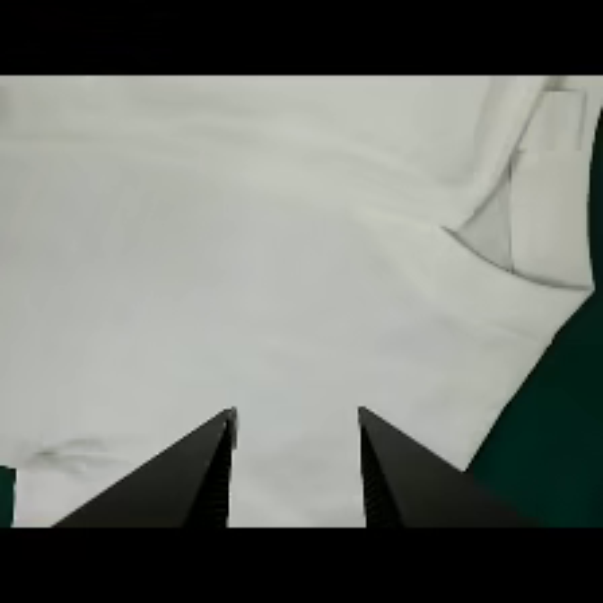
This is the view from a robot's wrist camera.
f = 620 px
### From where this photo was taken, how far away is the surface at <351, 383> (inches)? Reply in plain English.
The surface at <351, 383> sits 14.5 inches from the camera.

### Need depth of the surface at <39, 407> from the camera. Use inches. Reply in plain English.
The camera sees the surface at <39, 407> at a depth of 16.7 inches.

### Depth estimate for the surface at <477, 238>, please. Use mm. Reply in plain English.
The estimated depth of the surface at <477, 238> from the camera is 329 millimeters.

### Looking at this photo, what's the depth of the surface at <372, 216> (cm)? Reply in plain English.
The distance from the camera to the surface at <372, 216> is 34.1 centimeters.

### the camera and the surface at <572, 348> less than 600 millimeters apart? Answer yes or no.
yes

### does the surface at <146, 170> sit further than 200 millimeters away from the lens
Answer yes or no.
yes

